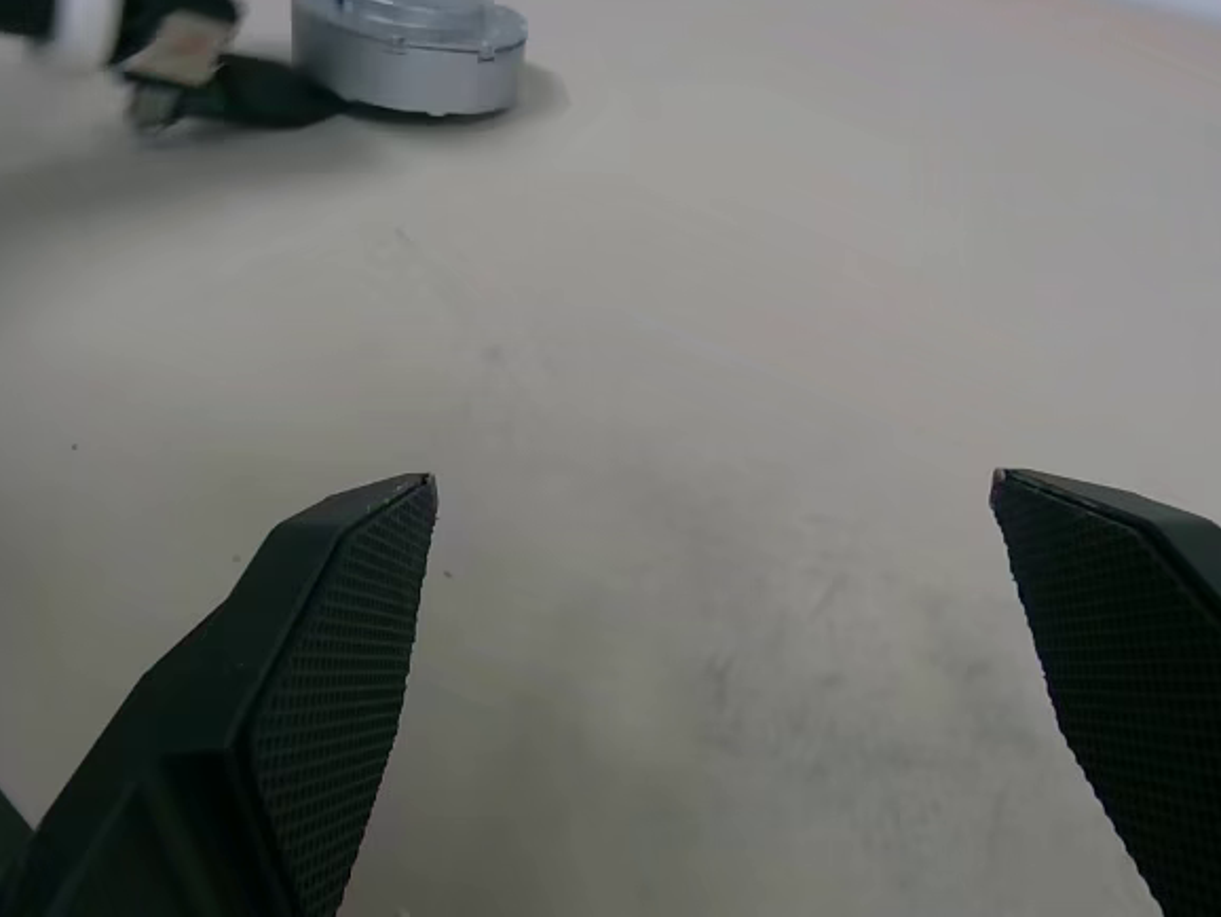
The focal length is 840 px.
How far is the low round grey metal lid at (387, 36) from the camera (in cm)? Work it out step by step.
Physical span ~ 8.5 cm
Opposite edges: (292, 25), (523, 54)
Apparent span = sqrt((523 - 292)**2 + (54 - 25)**2) = 233 px
Depth = focal length * physical span / apparent span = 840 * 8.5 / 233 = 30.6 cm
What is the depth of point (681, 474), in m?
0.194
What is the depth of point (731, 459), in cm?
19.9
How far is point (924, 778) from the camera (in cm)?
14.8
